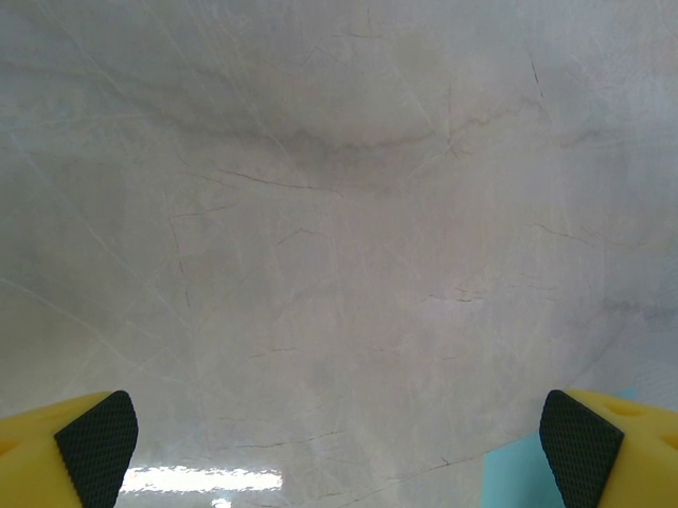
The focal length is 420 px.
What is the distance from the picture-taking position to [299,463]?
0.152 meters

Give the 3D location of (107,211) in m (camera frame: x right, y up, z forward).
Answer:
(-0.060, 0.012, 0.110)

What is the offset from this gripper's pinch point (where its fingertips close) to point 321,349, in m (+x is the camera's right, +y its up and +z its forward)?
(-0.005, 0.001, 0.059)

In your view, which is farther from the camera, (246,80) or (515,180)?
(515,180)

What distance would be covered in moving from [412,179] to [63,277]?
0.403 ft

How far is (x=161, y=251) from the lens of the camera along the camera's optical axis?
0.119 meters

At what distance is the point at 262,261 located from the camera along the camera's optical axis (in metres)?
0.136

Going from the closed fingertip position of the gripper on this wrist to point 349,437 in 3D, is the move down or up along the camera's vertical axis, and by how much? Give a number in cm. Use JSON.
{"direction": "down", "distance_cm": 3.7}

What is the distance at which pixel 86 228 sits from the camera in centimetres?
10.8

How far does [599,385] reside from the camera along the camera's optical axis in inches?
10.79

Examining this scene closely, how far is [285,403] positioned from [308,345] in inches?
0.86

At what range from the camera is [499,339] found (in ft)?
0.685

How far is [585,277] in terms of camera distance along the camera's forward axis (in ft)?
0.811

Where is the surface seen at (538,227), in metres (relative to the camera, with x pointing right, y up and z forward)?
(0.107, 0.015, 0.216)

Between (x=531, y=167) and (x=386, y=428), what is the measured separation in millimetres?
143

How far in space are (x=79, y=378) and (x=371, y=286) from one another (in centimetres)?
9.9

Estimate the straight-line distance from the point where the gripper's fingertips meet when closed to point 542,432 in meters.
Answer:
0.047

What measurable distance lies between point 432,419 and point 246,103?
6.08 inches

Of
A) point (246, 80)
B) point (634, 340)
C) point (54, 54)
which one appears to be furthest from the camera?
point (634, 340)

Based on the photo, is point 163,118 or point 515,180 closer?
point 163,118

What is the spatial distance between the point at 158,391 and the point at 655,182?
0.330m

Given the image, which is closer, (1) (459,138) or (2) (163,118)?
(2) (163,118)

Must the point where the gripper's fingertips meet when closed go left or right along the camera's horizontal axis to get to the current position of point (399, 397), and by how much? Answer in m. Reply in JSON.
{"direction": "right", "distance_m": 0.028}

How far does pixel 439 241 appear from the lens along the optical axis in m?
0.178

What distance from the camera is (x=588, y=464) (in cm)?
7.8

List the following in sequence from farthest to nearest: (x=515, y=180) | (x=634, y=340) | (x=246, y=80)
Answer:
(x=634, y=340) > (x=515, y=180) > (x=246, y=80)

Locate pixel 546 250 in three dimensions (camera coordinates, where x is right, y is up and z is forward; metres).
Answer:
(0.114, 0.003, 0.222)
